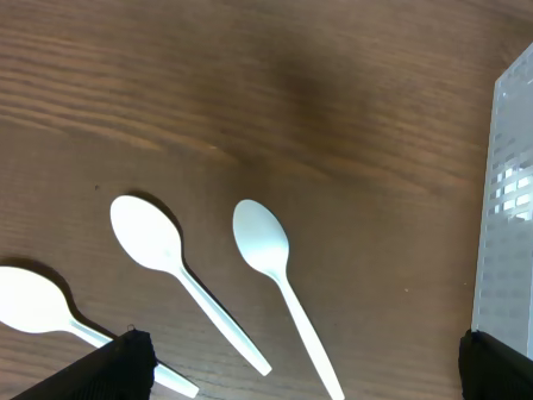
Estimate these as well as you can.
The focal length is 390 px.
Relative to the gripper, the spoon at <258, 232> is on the left.
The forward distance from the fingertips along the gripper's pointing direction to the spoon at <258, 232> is 194 mm.
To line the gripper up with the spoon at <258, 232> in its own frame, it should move 34 mm left and 73 mm down.
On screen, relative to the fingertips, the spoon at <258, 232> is higher.
